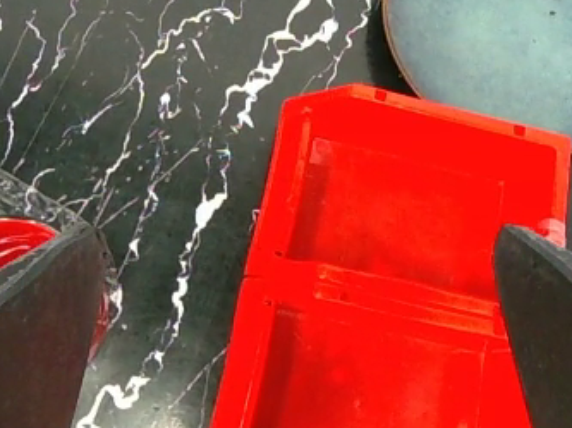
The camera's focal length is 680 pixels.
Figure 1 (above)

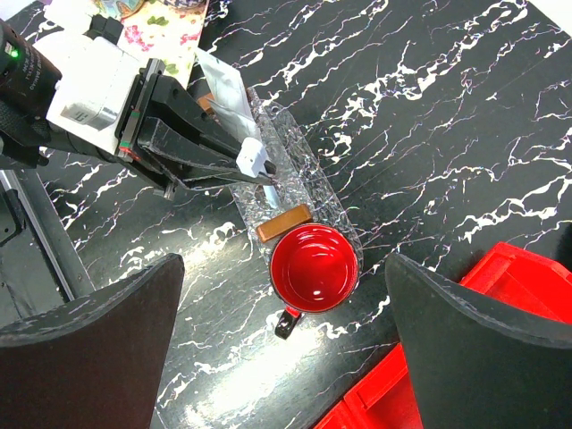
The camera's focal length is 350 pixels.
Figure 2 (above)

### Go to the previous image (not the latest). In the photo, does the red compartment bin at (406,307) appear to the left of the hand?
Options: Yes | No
No

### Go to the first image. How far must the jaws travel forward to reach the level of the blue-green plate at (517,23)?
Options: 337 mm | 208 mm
337 mm

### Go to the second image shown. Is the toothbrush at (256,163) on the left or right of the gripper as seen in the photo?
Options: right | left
left

